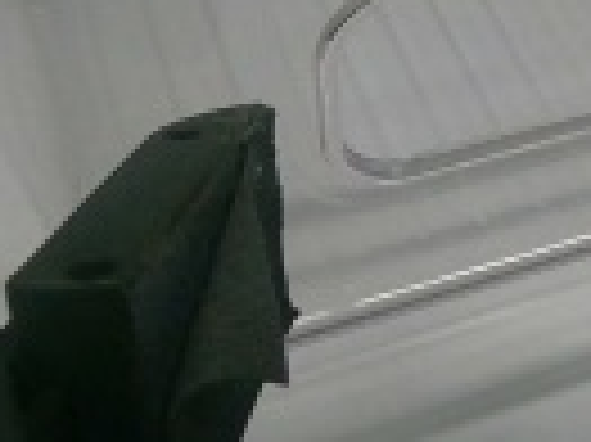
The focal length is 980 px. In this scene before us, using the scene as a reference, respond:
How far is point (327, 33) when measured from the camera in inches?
4.06

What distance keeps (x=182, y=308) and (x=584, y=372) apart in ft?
0.284

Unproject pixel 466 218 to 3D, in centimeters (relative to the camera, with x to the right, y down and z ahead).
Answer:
(3.0, 0.0, 16.9)

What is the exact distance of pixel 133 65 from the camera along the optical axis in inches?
4.10

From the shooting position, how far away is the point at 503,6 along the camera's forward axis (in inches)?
7.77

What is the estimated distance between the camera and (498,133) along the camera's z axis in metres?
0.178

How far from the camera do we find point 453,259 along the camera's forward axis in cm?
16.4

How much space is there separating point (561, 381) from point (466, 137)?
5.0 cm

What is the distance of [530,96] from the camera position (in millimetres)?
183

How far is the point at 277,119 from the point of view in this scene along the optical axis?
0.106 metres

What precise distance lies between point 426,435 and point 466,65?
76 millimetres

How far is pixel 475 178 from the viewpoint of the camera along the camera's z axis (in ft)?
0.569

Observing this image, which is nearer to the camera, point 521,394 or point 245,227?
point 245,227

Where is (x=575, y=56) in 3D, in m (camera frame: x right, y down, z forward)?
(0.055, -0.033, 0.188)

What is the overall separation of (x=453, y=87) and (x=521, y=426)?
69mm
